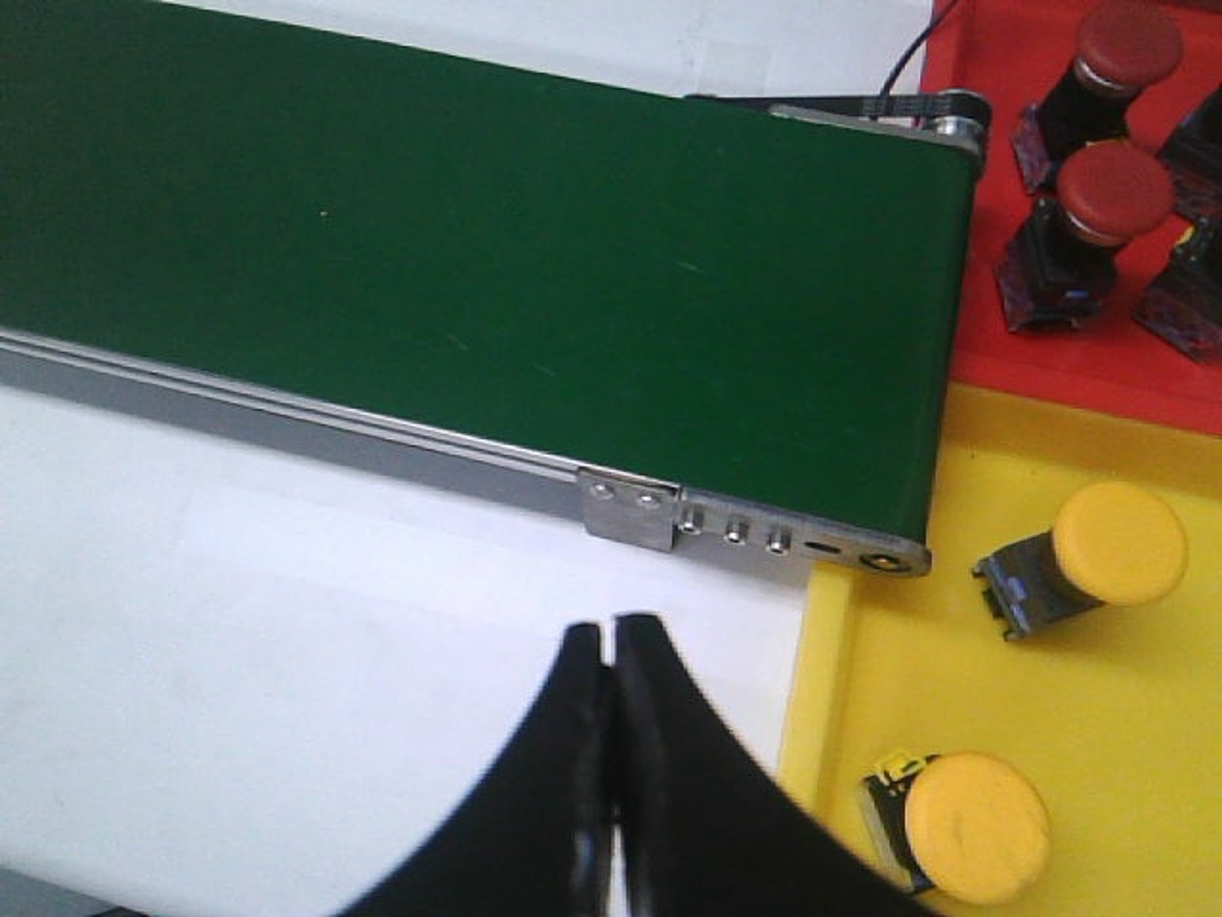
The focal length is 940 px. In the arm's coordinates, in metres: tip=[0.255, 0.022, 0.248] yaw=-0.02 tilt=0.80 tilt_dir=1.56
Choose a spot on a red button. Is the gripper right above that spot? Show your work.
Red button: pixel (1131, 42)
Where the gripper would land: (633, 815)
Error right in the image ≈ 0.188 m
Error up in the image ≈ 0.256 m
Image right, in the arm's axes = (cos(yaw), sin(yaw)) = (cos(-0.02), sin(-0.02)) = (1.000, -0.020)
Image up, in the arm's axes = (-sin(yaw), cos(yaw)) = (0.020, 1.000)
Move = error right × image right + error up × image up = 0.188 × (1.000, -0.020) + 0.256 × (0.020, 1.000) = (0.193, 0.252) m
Target = tip + move = (0.255, 0.022) + (0.193, 0.252) = (0.448, 0.274) m
Length of the move = √(0.193² + 0.252²) = 0.317 m
Lined up (within 0.02 m)? 0.317 ≥ 0.02, so no
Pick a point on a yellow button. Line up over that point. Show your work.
Yellow button: pixel (1117, 539)
Where the gripper would land: (633, 815)
Error right in the image ≈ 0.144 m
Error up in the image ≈ 0.069 m
Image right, in the arm's axes = (cos(yaw), sin(yaw)) = (cos(-0.02), sin(-0.02)) = (1.000, -0.020)
Image up, in the arm's axes = (-sin(yaw), cos(yaw)) = (0.020, 1.000)
Move = error right × image right + error up × image up = 0.144 × (1.000, -0.020) + 0.069 × (0.020, 1.000) = (0.145, 0.066) m
Target = tip + move = (0.255, 0.022) + (0.145, 0.066) = (0.400, 0.088) m
Length of the move = √(0.145² + 0.066²) = 0.159 m
Lined up already (within 0.02 m)? 0.159 ≥ 0.02, so no
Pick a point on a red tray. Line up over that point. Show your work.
Red tray: pixel (1003, 48)
Where the gripper would land: (633, 815)
Error right in the image ≈ 0.180 m
Error up in the image ≈ 0.332 m
Image right, in the arm's axes = (cos(yaw), sin(yaw)) = (cos(-0.02), sin(-0.02)) = (1.000, -0.020)
Image up, in the arm's axes = (-sin(yaw), cos(yaw)) = (0.020, 1.000)
Move = error right × image right + error up × image up = 0.180 × (1.000, -0.020) + 0.332 × (0.020, 1.000) = (0.187, 0.328) m
Target = tip + move = (0.255, 0.022) + (0.187, 0.328) = (0.442, 0.350) m
Length of the move = √(0.187² + 0.328²) = 0.378 m
Lined up already (within 0.02 m)? 0.378 ≥ 0.02, so no
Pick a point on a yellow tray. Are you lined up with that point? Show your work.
Yellow tray: pixel (1100, 705)
Where the gripper would land: (633, 815)
Error right in the image ≈ 0.165 m
Error up in the image ≈ 0.034 m
Image right, in the arm's axes = (cos(yaw), sin(yaw)) = (cos(-0.02), sin(-0.02)) = (1.000, -0.020)
Image up, in the arm's axes = (-sin(yaw), cos(yaw)) = (0.020, 1.000)
Move = error right × image right + error up × image up = 0.165 × (1.000, -0.020) + 0.034 × (0.020, 1.000) = (0.166, 0.031) m
Target = tip + move = (0.255, 0.022) + (0.166, 0.031) = (0.421, 0.053) m
Length of the move = √(0.166² + 0.031²) = 0.169 m
Lined up (within 0.02 m)? 0.169 ≥ 0.02, so no
